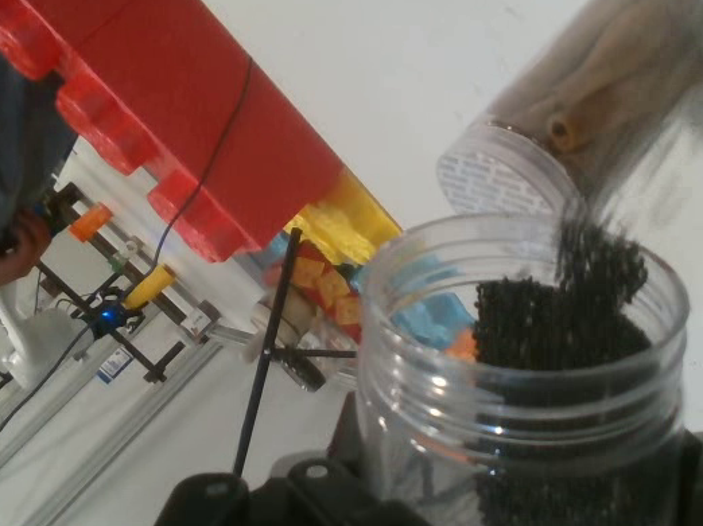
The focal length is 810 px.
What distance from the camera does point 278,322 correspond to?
44.27 inches

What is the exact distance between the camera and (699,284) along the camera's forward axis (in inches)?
19.18

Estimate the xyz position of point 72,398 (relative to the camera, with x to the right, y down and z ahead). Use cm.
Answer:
(-114.3, 55.8, 333.0)

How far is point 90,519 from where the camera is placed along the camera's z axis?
244.7 centimetres

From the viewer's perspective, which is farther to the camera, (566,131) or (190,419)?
(190,419)

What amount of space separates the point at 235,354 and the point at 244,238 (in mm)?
1657

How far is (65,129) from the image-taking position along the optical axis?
1.063 meters

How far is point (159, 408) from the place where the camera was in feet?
8.697

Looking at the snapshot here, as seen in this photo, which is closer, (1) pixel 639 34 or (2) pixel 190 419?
(1) pixel 639 34

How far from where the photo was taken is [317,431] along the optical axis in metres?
1.723

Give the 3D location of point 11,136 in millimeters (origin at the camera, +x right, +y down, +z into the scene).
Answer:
(-415, -154, 1002)

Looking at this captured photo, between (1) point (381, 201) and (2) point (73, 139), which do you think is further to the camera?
(2) point (73, 139)

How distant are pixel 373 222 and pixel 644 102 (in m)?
0.680

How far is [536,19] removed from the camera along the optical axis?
0.416 meters

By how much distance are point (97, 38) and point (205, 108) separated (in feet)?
0.431

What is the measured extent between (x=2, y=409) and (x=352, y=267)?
2.832 m

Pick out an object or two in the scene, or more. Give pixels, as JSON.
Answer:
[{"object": "jar", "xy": [524, 380]}]

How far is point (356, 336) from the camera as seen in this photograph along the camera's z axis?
1171 mm
